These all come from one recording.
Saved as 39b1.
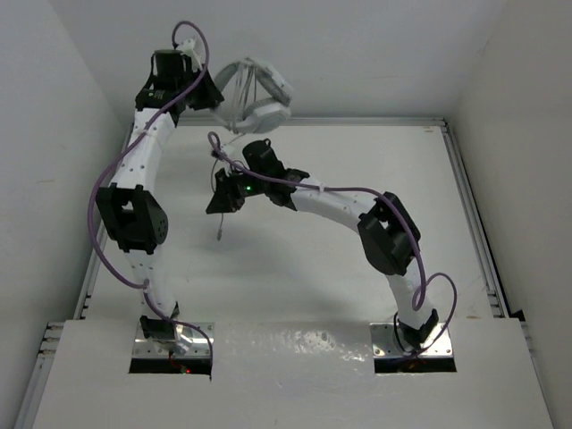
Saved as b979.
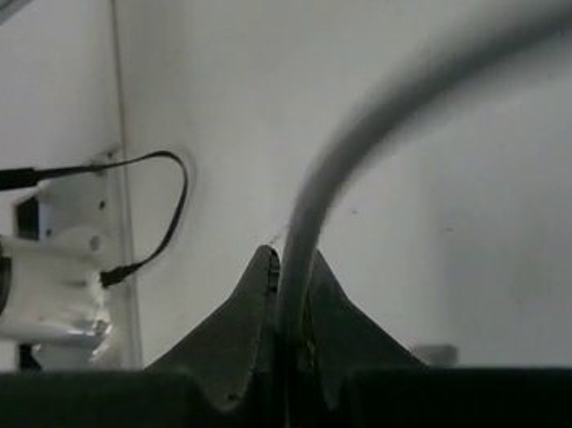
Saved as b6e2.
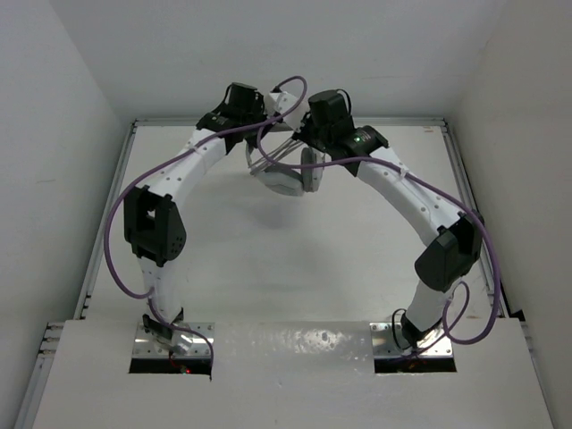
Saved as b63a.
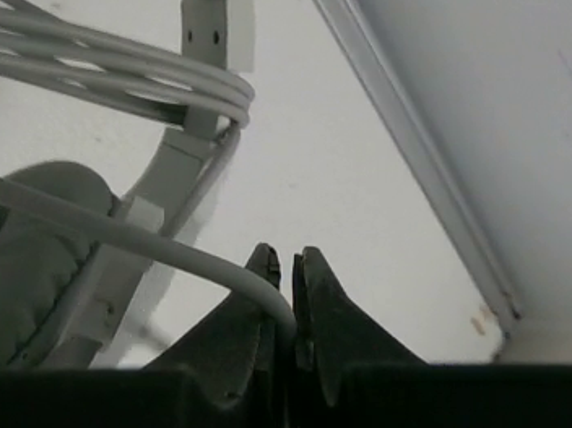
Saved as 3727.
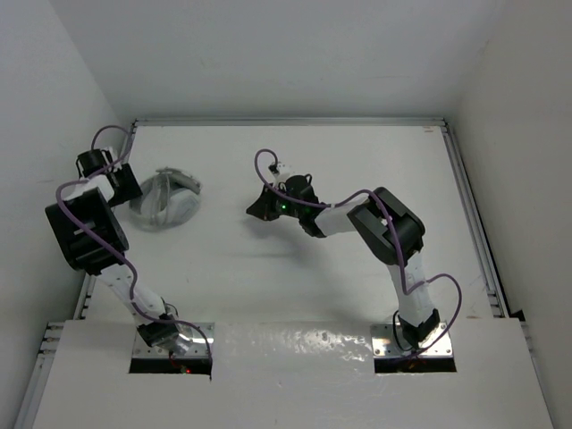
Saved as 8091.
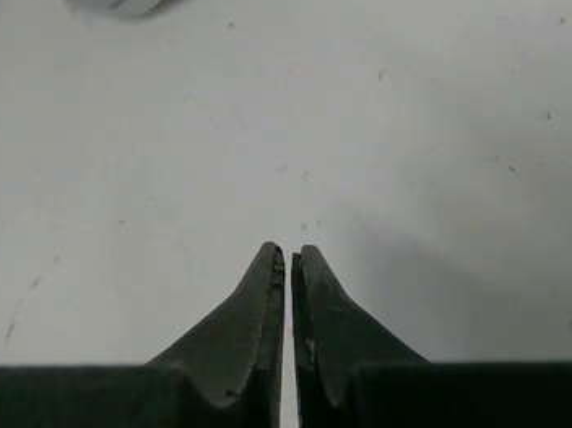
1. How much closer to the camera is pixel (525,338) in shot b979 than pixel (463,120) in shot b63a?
33.0 cm
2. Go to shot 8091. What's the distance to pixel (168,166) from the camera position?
28.3 cm
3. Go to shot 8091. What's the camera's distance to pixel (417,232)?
19.5 cm
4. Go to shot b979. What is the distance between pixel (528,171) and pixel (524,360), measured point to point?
8.8 cm
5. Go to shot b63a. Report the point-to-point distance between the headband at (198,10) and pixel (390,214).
43.5 cm
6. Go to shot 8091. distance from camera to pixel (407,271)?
19.5 cm
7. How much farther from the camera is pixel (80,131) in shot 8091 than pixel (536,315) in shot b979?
5.1 cm
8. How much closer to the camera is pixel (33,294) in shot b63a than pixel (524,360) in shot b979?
12.7 cm
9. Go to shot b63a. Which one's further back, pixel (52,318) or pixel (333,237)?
pixel (333,237)
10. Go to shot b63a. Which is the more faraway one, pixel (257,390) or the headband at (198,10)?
the headband at (198,10)
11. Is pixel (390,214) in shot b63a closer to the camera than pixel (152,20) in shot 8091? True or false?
false
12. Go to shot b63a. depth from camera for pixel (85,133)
40.9 cm
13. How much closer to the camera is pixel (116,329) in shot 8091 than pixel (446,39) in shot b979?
5.4 cm
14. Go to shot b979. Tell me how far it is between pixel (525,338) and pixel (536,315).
1.1 cm
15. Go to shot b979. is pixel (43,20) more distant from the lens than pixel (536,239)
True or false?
true
